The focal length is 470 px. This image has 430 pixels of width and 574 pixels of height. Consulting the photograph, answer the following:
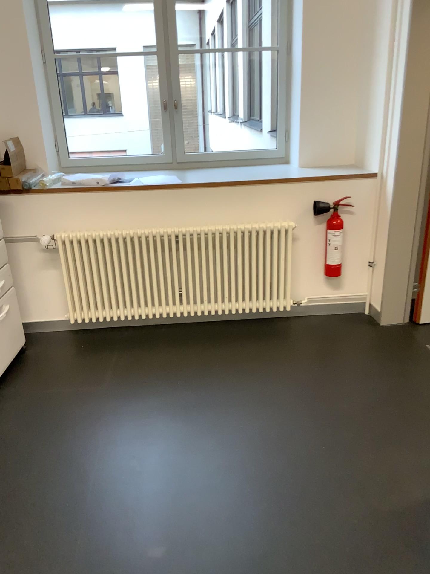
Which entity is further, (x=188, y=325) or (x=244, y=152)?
(x=244, y=152)

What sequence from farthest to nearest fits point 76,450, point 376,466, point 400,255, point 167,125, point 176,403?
point 167,125, point 400,255, point 176,403, point 76,450, point 376,466

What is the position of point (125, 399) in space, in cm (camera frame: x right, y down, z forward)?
(-46, 62, 248)

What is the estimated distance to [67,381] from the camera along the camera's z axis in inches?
104

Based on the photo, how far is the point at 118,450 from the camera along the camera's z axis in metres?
2.11

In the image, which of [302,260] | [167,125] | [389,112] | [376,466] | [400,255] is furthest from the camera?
[167,125]

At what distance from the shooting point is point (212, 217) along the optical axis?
10.1 feet

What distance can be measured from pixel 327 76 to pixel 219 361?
2071mm

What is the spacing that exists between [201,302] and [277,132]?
4.54ft

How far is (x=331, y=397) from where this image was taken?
2439 millimetres

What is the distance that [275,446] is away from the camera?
2105mm

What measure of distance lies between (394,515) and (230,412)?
866 millimetres

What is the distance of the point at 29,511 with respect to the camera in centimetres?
181

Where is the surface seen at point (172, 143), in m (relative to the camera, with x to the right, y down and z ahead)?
(-0.32, -1.04, 3.60)

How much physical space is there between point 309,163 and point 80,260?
68.4 inches

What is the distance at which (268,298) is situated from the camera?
127 inches

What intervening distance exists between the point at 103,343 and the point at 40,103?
5.72ft

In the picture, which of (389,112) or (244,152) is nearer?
(389,112)

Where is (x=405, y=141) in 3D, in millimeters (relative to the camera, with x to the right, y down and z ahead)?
(1104, -804, 2738)

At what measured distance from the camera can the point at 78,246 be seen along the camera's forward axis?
294cm

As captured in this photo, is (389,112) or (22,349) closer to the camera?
(389,112)

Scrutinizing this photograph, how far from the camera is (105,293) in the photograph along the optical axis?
306 cm

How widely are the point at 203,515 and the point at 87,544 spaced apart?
420 mm
